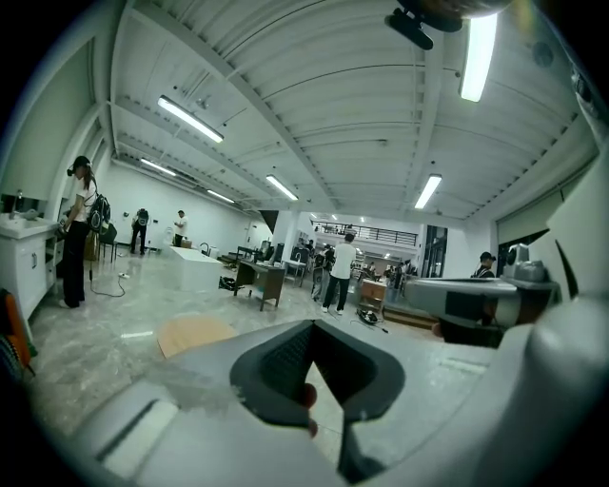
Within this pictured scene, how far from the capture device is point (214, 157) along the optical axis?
2435 millimetres

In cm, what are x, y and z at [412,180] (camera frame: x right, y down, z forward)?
(167.8, -108.0, 191.1)

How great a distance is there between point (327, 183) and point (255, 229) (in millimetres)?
3470

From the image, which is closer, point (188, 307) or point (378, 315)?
point (188, 307)

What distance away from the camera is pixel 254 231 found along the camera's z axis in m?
5.324

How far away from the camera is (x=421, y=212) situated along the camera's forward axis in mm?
3035

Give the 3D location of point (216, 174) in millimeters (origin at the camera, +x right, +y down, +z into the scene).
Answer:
(-2634, -2075, 3458)

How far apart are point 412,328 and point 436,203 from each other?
2701mm

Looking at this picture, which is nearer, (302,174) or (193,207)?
(302,174)

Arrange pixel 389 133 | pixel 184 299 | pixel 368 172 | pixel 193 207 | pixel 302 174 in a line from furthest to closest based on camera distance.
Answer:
pixel 193 207 > pixel 302 174 > pixel 368 172 > pixel 184 299 > pixel 389 133

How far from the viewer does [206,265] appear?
223.1cm

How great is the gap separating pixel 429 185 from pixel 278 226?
4.472m

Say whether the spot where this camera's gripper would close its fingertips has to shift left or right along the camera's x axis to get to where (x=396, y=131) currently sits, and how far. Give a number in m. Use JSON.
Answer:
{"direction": "right", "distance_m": 1.067}

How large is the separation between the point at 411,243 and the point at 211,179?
26.982 ft

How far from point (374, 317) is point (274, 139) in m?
3.627

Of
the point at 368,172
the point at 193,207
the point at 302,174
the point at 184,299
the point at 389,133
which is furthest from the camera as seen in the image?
the point at 193,207

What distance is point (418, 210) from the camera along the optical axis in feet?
10.017

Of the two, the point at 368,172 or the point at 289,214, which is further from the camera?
the point at 289,214

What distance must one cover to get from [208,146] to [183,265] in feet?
7.847

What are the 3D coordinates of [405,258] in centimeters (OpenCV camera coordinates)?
(453.3, 53.3, 597.6)

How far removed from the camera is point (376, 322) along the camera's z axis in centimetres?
239.8

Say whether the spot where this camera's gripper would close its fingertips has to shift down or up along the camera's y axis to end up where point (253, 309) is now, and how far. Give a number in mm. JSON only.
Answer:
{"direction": "down", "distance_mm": 952}

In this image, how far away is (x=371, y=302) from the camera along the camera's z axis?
3330 mm

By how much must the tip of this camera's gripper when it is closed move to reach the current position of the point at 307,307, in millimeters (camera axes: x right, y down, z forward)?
(-23, 1159, 2624)

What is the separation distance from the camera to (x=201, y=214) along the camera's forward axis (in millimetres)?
4349

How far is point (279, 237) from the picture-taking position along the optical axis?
507.4 centimetres

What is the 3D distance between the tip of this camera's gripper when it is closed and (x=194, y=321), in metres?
1.133
